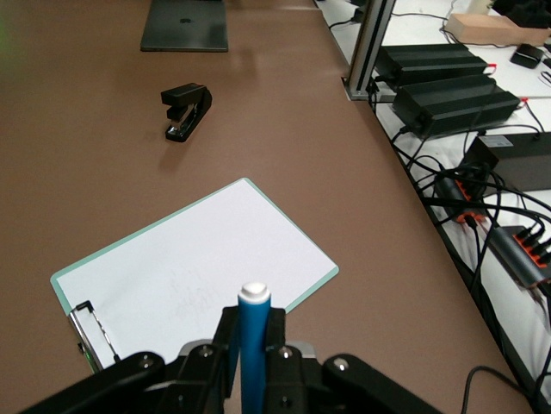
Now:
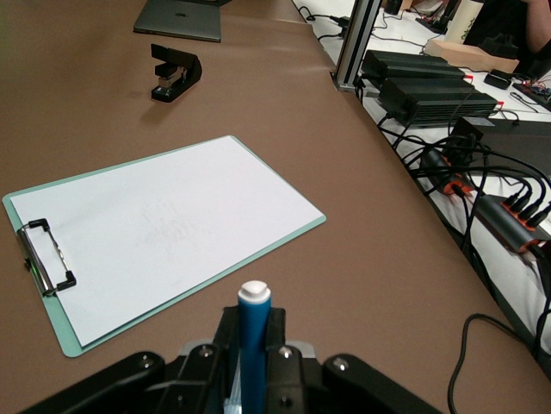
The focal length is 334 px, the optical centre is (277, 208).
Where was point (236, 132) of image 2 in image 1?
[249, 173]
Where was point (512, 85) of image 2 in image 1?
[543, 62]
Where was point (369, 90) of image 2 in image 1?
[383, 93]
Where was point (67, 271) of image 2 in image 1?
[115, 355]
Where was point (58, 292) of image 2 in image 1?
hidden
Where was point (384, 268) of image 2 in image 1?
[394, 322]
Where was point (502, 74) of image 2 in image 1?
[531, 50]
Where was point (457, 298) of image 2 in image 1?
[462, 349]
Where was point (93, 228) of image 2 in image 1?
[130, 304]
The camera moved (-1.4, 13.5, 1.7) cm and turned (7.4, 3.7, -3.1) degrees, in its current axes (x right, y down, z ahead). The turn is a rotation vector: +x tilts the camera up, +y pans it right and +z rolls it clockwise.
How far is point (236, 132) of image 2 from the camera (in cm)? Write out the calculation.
Same point in image 1: (249, 173)
Lens distortion: small
Corrected for the turn = (249, 173) rotated by (-7.4, -3.7, 3.1) degrees = (228, 214)
Shift in y = 214 - 132 = 82 px
Pixels from centre = 214 - 208 = 6 px
Depth = (focal length * move down - pixels from centre * move ahead) / shift = (334 * 13.5 - 6 * 1.7) / 82 = (4509 - 10.2) / 82 = 4498.8 / 82 = 54.9 cm
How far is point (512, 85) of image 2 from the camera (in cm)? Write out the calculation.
Same point in image 1: (543, 62)
Lens distortion: small
Corrected for the turn = (543, 62) rotated by (-7.4, -3.7, 3.1) degrees = (505, 129)
Shift in y = 129 - 85 = 44 px
Pixels from centre = 129 - 208 = -79 px
Depth = (focal length * move down - pixels from centre * move ahead) / shift = (334 * 13.5 - (-79) * 1.7) / 44 = (4509 - (-134.3)) / 44 = 4643.3 / 44 = 105.5 cm
